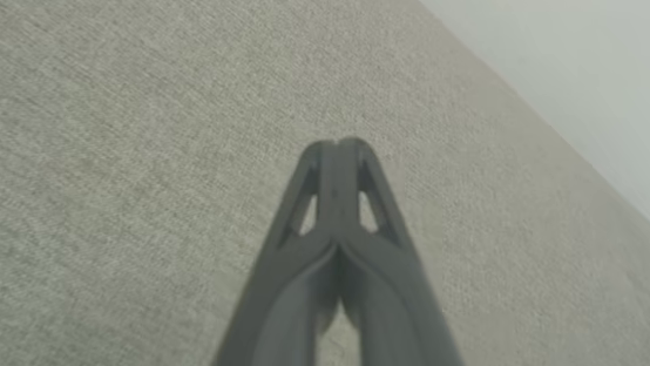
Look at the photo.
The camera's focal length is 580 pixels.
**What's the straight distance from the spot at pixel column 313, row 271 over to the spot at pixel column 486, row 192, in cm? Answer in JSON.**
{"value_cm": 27.3}

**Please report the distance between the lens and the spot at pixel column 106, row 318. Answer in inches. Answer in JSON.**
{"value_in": 6.9}

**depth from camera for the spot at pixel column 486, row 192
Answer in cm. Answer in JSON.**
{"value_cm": 33.4}

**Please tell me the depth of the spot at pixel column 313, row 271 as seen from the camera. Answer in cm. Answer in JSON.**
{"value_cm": 7.8}

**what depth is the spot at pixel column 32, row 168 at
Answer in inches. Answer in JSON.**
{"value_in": 7.0}

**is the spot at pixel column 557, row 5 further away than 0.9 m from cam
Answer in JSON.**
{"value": false}

